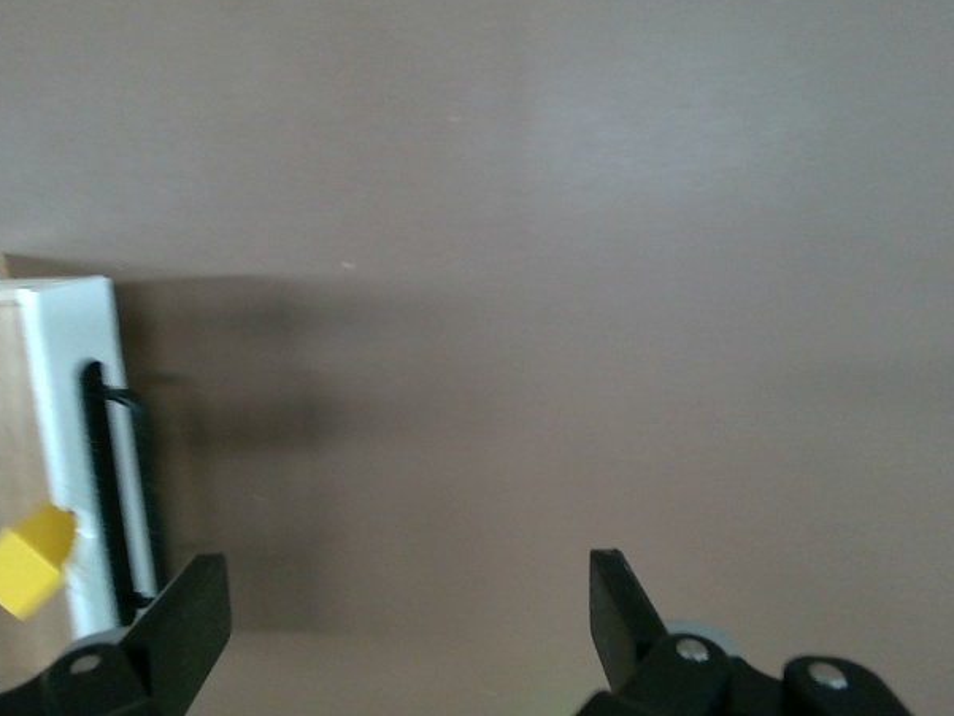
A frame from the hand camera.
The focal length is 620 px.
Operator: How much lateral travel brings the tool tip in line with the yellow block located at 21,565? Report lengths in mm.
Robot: left 280 mm
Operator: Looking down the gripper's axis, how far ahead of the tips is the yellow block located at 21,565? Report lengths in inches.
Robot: 9.5 in
